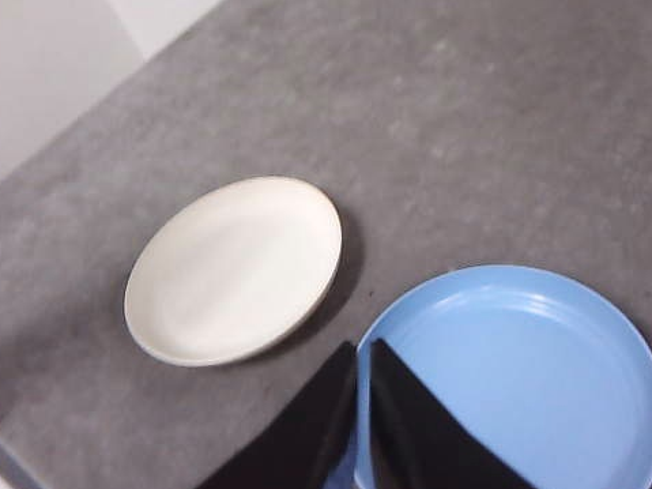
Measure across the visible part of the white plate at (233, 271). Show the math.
Actual size ≈ 19.7 cm
Opposite edges: (139, 344), (331, 200)
Size in pixels = √((331 − 139)² + (344 − 200)²) = 240 px
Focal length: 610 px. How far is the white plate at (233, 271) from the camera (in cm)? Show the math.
Depth = focal length × actual size / size in pixels = 610 × 19.7 / 240 = 50.1 cm
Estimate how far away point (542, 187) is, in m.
0.519
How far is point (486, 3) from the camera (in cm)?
73.3
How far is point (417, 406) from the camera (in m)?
0.093
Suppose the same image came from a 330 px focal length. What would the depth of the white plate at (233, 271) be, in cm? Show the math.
Depth = focal length × actual size / size in pixels = 330 × 19.7 / 240 = 27.1 cm
